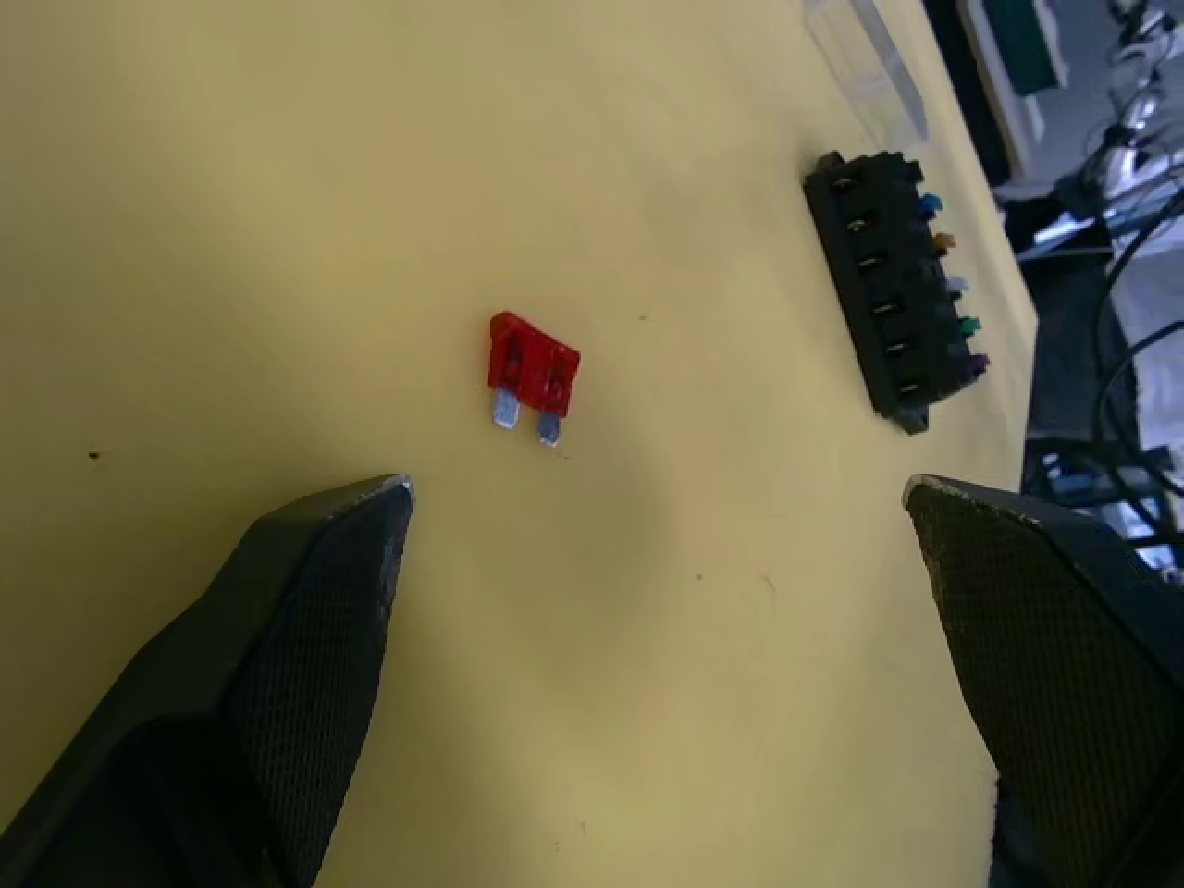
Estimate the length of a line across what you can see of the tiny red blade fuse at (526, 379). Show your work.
Actual span ≈ 1.8 cm
Edge pixels: (514, 429), (538, 330)
Span in the image = √((538 − 514)² + (429 − 330)²) = 102 px
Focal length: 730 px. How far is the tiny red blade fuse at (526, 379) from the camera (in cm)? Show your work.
Depth = focal length × actual span ÷ span in the image = 730 × 1.8 ÷ 102 = 12.9 cm
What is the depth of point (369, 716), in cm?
8.0
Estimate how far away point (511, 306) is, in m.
0.128
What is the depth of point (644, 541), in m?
0.139
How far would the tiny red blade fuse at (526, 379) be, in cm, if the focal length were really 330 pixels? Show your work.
Depth = focal length × actual span ÷ span in the image = 330 × 1.8 ÷ 102 = 5.8 cm
